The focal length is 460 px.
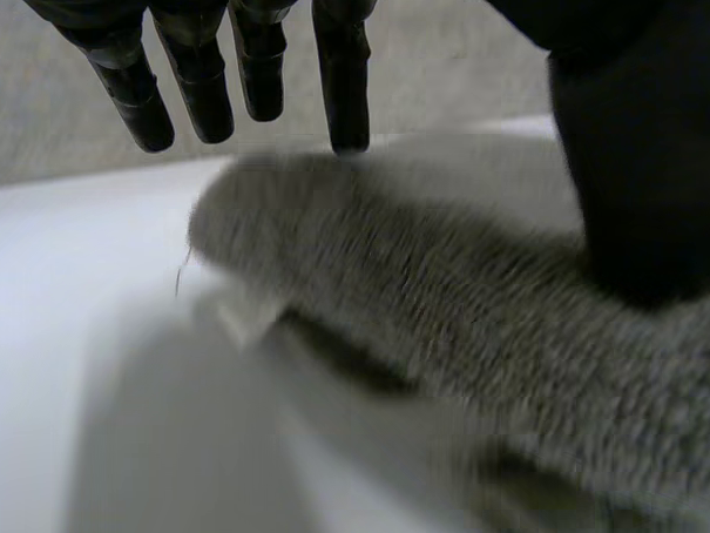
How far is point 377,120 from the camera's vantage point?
69.9cm

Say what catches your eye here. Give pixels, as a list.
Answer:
- towel (444, 324)

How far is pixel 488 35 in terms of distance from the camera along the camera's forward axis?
735mm

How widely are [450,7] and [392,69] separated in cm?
13.0

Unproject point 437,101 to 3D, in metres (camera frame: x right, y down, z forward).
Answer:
(0.131, -0.262, 0.733)

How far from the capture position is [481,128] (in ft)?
2.562

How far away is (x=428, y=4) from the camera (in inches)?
26.44

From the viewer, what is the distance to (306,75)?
629 millimetres

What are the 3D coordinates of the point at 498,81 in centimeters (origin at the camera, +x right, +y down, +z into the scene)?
(24.1, -31.1, 77.4)

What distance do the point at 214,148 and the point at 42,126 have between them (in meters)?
0.190

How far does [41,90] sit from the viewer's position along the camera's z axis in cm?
50.4

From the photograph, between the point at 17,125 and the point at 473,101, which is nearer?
the point at 17,125

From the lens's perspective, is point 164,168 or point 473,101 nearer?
point 164,168

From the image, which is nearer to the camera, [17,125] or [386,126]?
[17,125]

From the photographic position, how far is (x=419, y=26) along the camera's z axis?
677 millimetres

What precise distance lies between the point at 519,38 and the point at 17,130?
733 mm

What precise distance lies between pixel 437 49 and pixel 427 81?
47 millimetres

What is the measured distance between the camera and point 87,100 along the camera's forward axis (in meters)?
0.526
